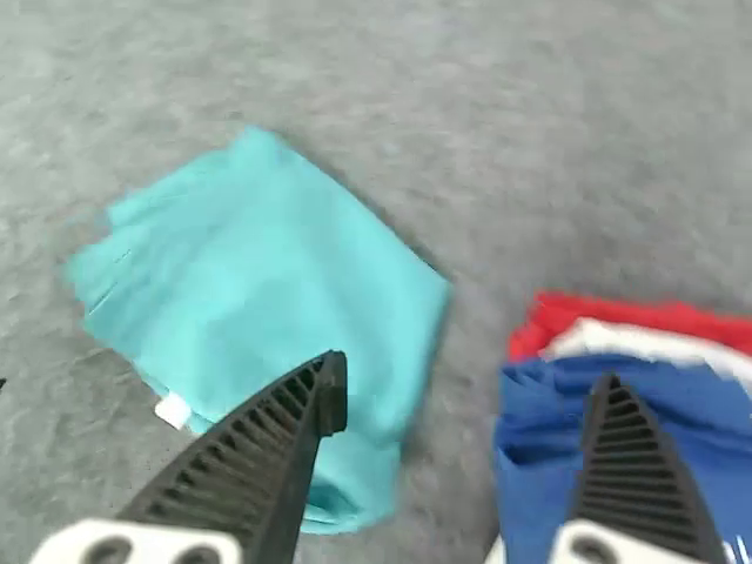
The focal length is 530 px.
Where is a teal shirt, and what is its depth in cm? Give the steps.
Location: (270, 304)
Endpoints: (193, 431), (371, 210)
Apparent size = √((371 − 193)² + (431 − 210)²) = 284 px
True size ≈ 15.1 cm
Distance = focal length × true size / apparent size = 530 × 15.1 / 284 = 28.2 cm
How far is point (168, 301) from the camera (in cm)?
28.3
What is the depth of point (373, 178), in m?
0.304
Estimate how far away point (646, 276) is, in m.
0.312
